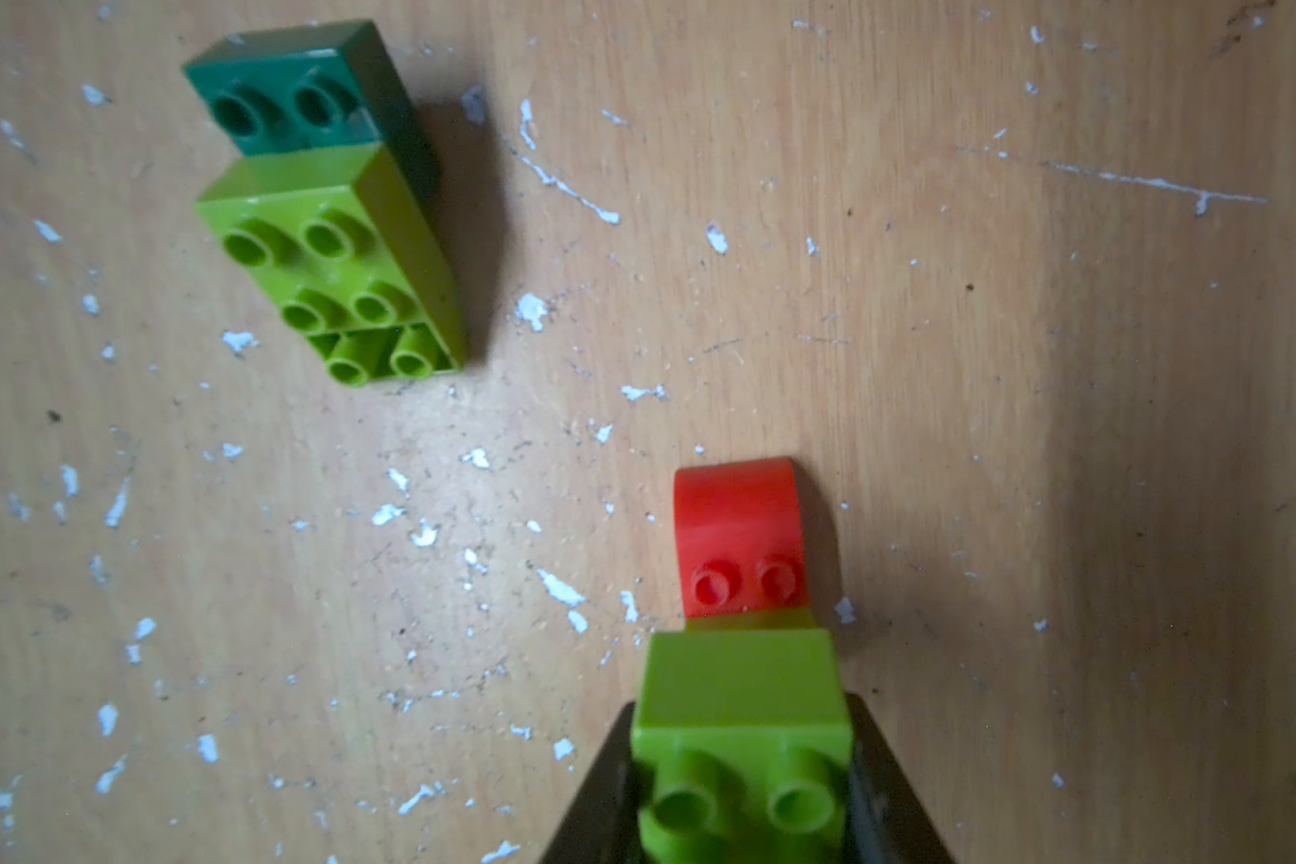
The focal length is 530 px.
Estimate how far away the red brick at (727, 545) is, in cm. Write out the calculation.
Real size ≈ 3.1 cm
Opposite edges: (677, 551), (803, 538)
Size in the image = sqrt((803 - 677)^2 + (551 - 538)^2) = 127 px
Distance = focal length * real size / size in the image = 530 * 3.1 / 127 = 12.9 cm
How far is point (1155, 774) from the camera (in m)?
0.16
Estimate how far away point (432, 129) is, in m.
0.14
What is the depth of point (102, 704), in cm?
15.3
